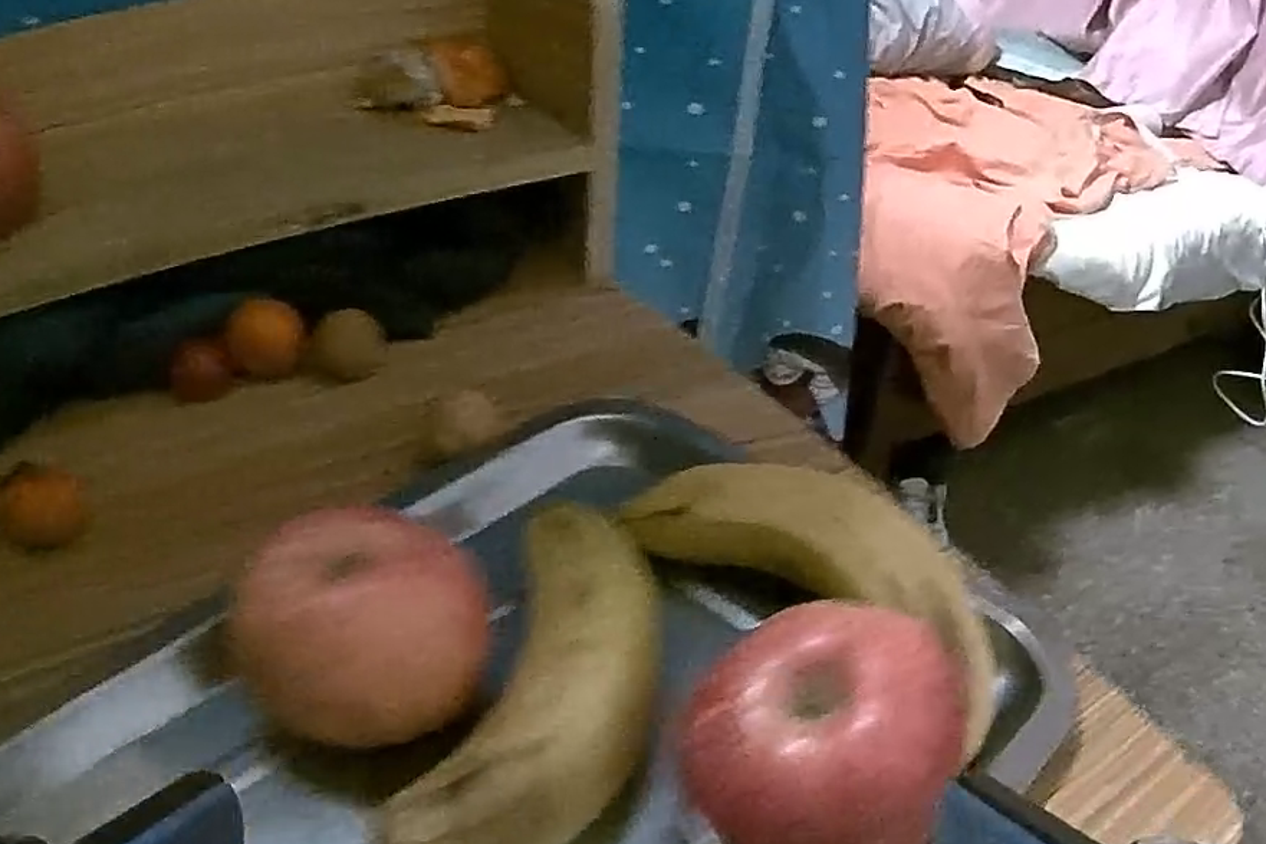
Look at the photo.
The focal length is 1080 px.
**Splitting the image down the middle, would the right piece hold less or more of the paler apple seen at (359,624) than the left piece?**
Less.

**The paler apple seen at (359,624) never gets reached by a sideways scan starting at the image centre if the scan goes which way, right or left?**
Right.

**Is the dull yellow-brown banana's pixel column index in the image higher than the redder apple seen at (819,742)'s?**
No.

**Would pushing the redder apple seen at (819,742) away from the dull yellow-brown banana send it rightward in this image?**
Yes.

